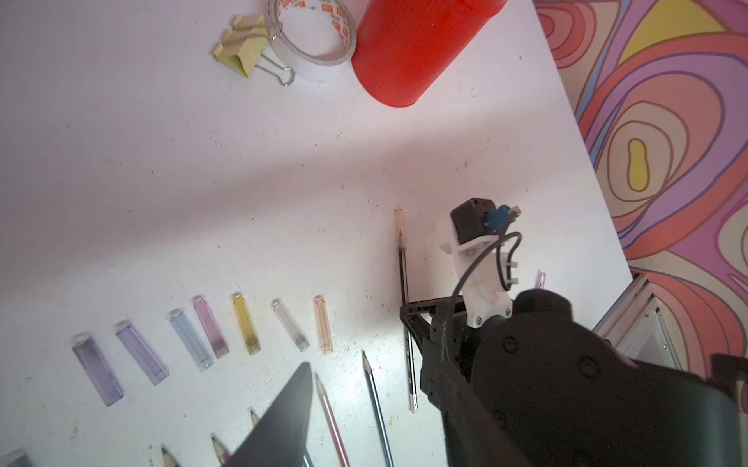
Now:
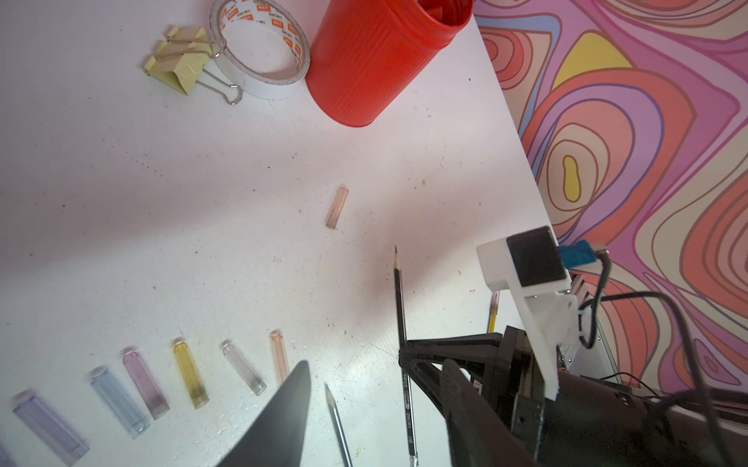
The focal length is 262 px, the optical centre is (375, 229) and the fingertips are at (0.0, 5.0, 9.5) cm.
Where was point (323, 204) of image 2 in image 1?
[365, 181]
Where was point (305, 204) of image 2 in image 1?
[348, 181]
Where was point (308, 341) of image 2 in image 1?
[347, 309]
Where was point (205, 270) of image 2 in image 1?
[260, 235]
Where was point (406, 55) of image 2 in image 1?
[453, 27]
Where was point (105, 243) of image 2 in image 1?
[181, 206]
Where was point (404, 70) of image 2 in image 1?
[450, 43]
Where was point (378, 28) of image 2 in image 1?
[424, 2]
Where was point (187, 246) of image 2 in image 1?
[245, 213]
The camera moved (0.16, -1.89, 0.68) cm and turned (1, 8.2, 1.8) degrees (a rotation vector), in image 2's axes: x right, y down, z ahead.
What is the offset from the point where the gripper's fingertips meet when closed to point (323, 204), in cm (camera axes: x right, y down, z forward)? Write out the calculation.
Same point in image 1: (365, 181)
Lens distortion: small, but non-square pixels can throw off triangulation
Depth by eye ≈ 28.7 cm
Right of the camera = (x - centre x) · depth / focal length = (323 - 375) · 28.7 / 262 = -5.7 cm
Down from the camera = (y - centre y) · depth / focal length = (204 - 229) · 28.7 / 262 = -2.7 cm
From the fingertips = (right, down, depth) - fingertips = (-5.7, -2.7, 28.7) - (0.0, 5.0, 9.5) = (-5.7, -7.7, 19.2) cm
Would closing now pinch that exact spot? no
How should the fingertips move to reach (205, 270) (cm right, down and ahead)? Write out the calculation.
Same point in image 1: (260, 235)
Lens distortion: small, but non-square pixels can throw off triangulation
Depth by eye ≈ 22.0 cm
Right of the camera ≈ -14.3 cm
Down from the camera ≈ 3.2 cm
From the fingertips = (right, down, depth) - fingertips = (-14.3, 3.2, 22.0) - (0.0, 5.0, 9.5) = (-14.3, -1.8, 12.5) cm
Would closing now pinch that exact spot? no
